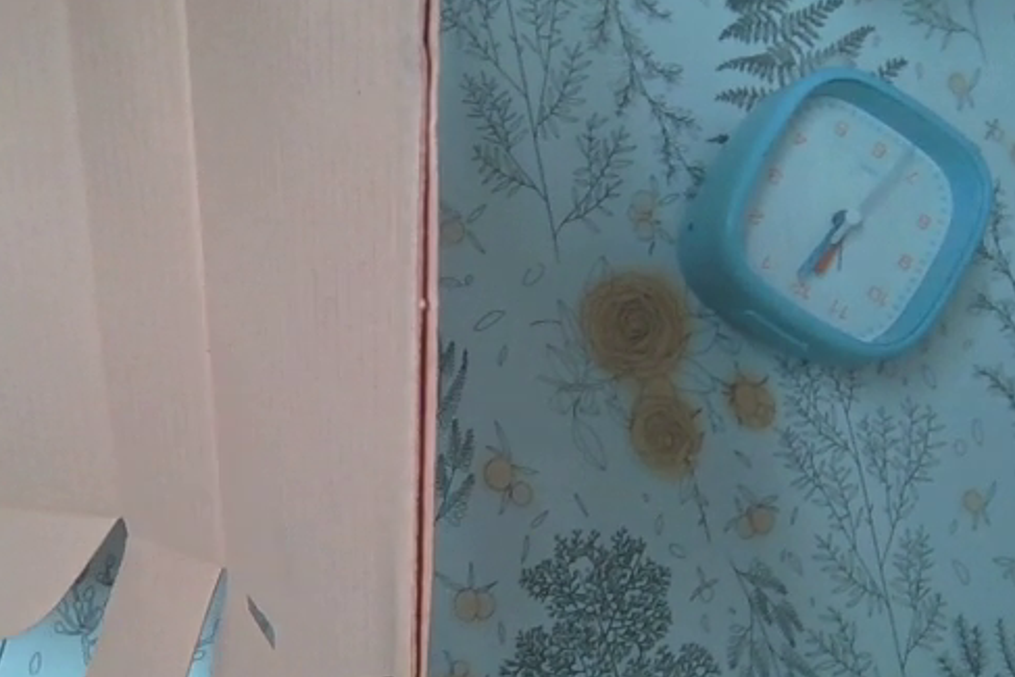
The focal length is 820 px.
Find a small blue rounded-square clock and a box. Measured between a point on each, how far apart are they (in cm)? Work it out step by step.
Small blue rounded-square clock: at (836, 219), depth ≈ 28.9 cm
Box: at (78, 246), depth ≈ 20.3 cm
Gap in the image plane ≈ 24.0 cm
Depth gap = 28.9 - 20.3 = 8.6 cm
Total distance = sqrt(gap in the image plane^2 + depth gap^2) = sqrt(24.0^2 + 8.6^2) = 25.5 cm
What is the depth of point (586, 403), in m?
0.30
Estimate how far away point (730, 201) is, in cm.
27.6
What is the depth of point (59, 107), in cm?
19.4
